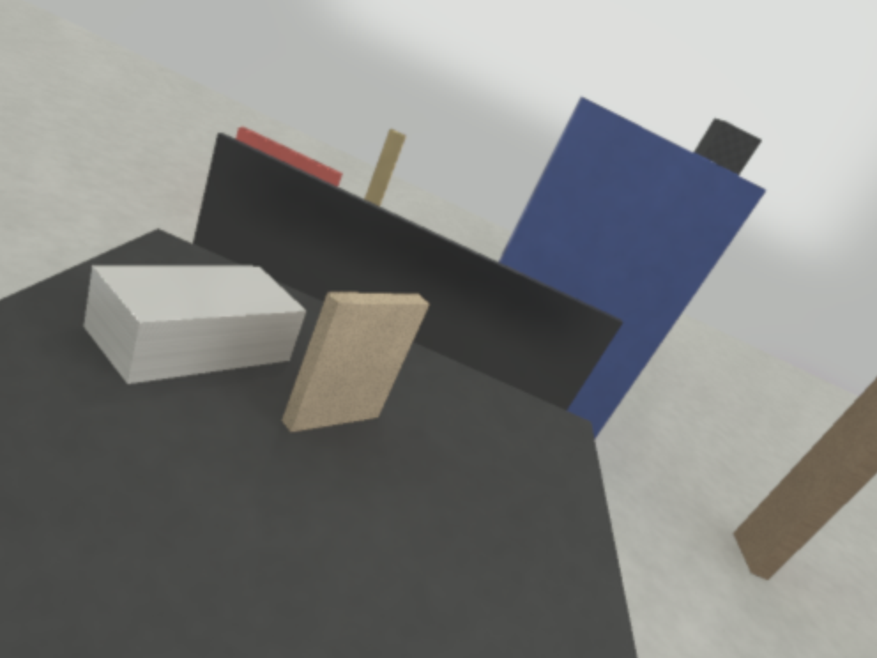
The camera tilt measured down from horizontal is 23 degrees.
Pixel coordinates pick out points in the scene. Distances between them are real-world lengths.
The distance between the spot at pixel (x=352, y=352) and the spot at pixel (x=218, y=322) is 6.8 inches.
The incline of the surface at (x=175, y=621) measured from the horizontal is 0 degrees.
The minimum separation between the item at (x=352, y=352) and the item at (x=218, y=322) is 4.5 inches.
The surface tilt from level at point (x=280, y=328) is 90 degrees.
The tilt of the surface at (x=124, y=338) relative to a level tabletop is 90 degrees.
